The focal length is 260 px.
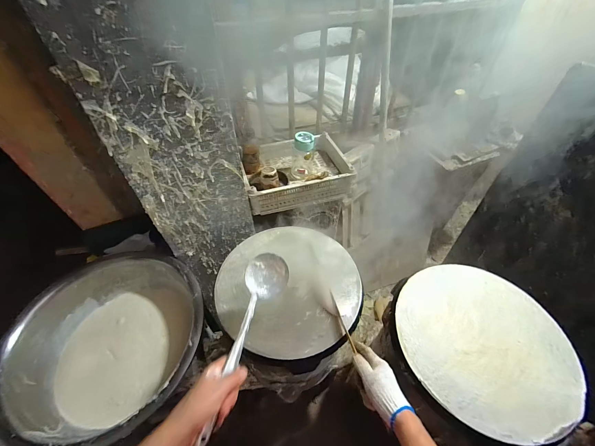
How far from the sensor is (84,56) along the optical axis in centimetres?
44.3

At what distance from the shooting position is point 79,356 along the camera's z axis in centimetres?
79.5

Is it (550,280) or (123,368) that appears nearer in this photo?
(123,368)

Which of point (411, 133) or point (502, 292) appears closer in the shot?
point (502, 292)

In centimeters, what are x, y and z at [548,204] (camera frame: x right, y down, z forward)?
(89.8, -6.7, 94.1)

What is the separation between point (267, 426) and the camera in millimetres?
1183

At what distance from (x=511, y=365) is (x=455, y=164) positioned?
79.0 cm

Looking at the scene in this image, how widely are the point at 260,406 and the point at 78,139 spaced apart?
1272 mm

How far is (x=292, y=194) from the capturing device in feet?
2.86

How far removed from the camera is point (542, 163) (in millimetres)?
909

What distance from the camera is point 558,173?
874 millimetres

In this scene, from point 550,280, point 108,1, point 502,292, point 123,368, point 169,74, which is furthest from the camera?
point 550,280

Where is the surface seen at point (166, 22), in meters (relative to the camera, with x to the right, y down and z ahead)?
(-0.224, -0.343, 0.449)

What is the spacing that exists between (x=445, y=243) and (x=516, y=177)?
3.010 feet

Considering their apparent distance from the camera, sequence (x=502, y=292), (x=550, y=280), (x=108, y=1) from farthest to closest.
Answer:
(x=550, y=280) > (x=502, y=292) > (x=108, y=1)

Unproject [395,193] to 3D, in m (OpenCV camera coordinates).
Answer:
(0.529, -0.162, 1.427)

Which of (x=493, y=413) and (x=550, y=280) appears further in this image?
(x=550, y=280)

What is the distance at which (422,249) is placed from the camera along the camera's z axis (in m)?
1.53

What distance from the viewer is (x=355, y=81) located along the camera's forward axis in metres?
1.08

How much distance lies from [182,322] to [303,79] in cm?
144.4

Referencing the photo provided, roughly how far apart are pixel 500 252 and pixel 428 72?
2.897 feet

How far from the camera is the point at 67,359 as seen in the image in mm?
788

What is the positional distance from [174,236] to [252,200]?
0.870ft
